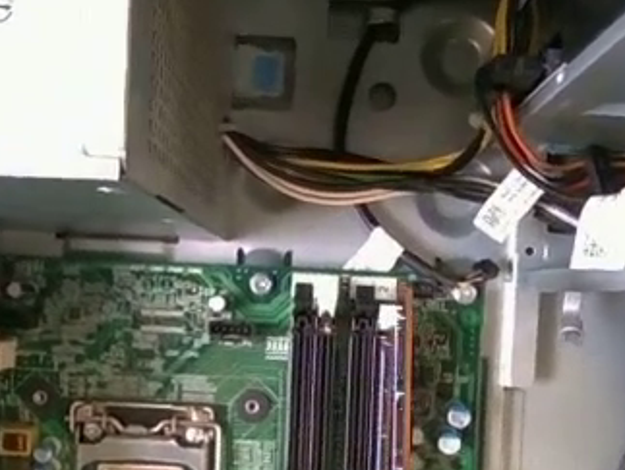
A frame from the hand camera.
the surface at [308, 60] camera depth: 287 millimeters
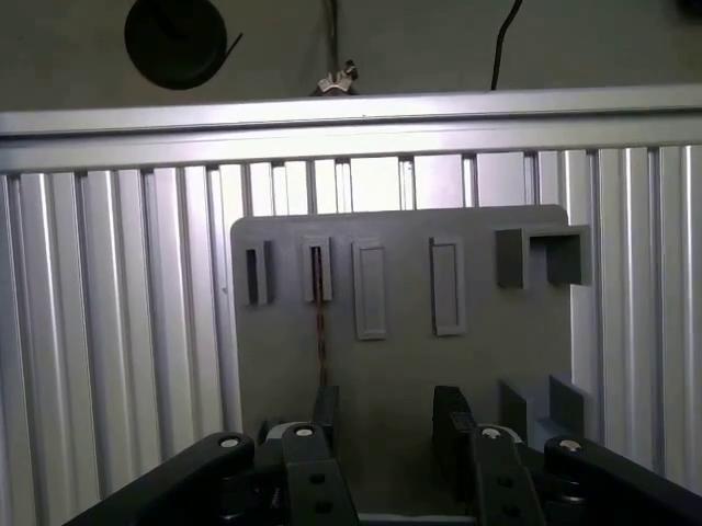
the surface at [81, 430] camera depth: 267 millimeters
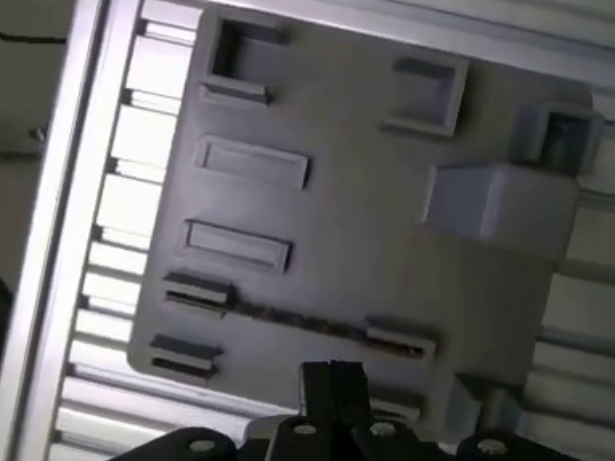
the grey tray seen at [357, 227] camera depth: 346 millimeters
